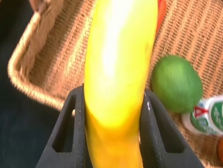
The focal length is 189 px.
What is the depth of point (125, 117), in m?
0.10
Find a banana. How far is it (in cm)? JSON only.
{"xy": [118, 71], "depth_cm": 8.9}
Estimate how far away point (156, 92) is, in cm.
25.5
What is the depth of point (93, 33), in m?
0.09
